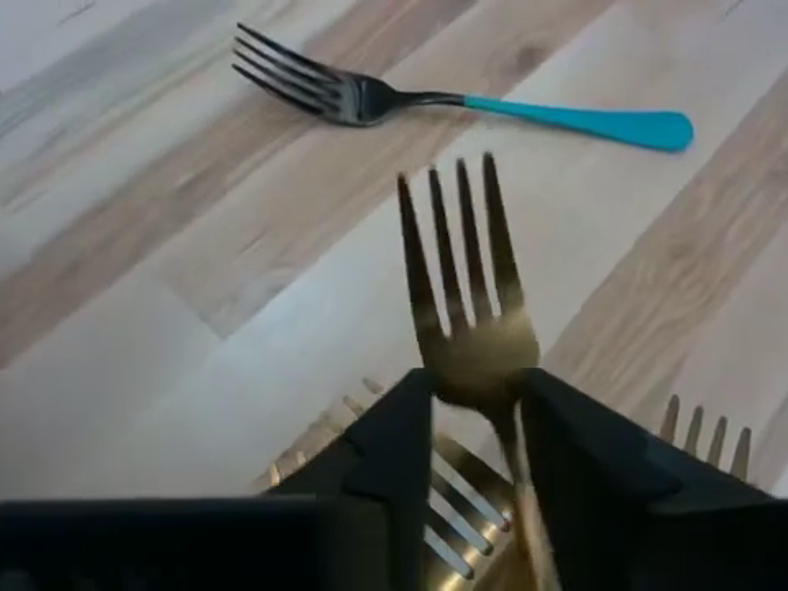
Q1. Would moving the shiny gold fork at (742, 450) rightward in the camera view bring it horizontally closer to the turquoise-handled fork at (345, 97)?
A1. No

Q2. In the image, which direction should the turquoise-handled fork at (345, 97) be nudged to increase its distance from the shiny gold fork at (742, 450), left or right?
A2. Left

Q3. The handle at (659, 130) lands on which side, right or left, if the image is flipped side-to-side?
A3. Left

Q4. To blur out the handle at (659, 130) for privacy, which half of the image can stay sharp, left or right?
A4. Left

